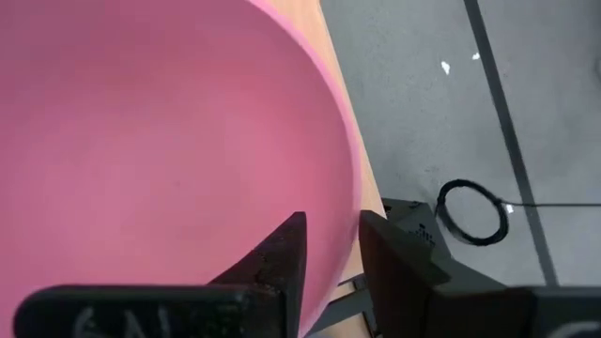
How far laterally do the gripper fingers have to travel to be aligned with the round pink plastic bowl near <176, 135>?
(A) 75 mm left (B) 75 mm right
A
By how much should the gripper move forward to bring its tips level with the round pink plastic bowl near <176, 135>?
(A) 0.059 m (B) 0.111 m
A
